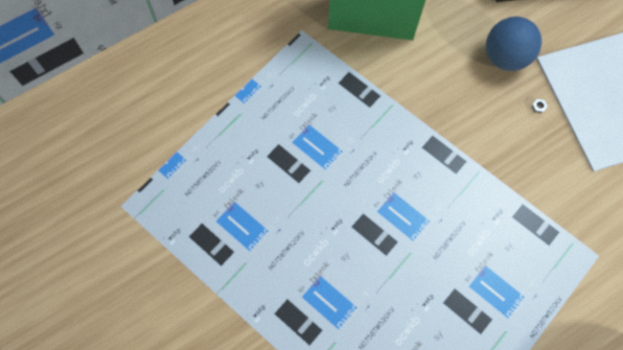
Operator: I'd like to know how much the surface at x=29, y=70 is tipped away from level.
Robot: 90°.
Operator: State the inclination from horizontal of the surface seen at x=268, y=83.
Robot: 0°.
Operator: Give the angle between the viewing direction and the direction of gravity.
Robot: 21°.
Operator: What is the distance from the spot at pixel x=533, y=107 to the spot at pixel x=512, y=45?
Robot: 2.2 inches.
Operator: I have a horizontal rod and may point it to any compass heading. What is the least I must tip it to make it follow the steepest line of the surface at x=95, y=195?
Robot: 0°.
